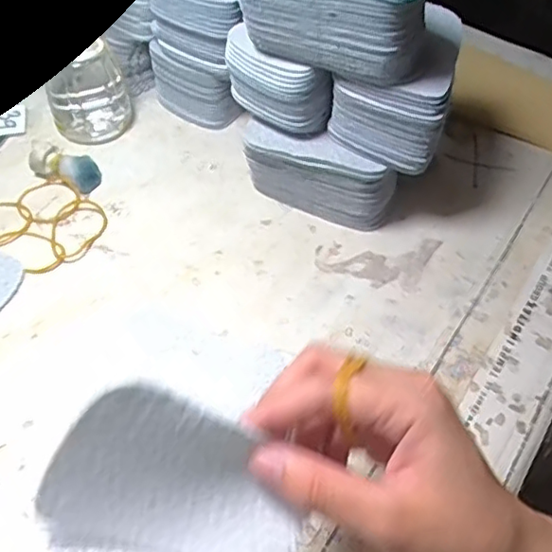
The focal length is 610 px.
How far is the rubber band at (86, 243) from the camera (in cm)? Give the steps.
Endpoints: (103, 208), (55, 266)
Real size ≈ 5.2 cm
Apparent size = √((103 - 55)² + (266 - 208)²) = 75 px
Depth = focal length · real size / apparent size = 610 · 5.2 / 75 = 42.3 cm
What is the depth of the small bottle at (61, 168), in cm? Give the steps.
Endpoints: (29, 153), (101, 181)
Real size ≈ 5.7 cm
Apparent size = √((101 - 29)² + (181 - 153)²) = 77 px
Depth = focal length · real size / apparent size = 610 · 5.7 / 77 = 45.2 cm
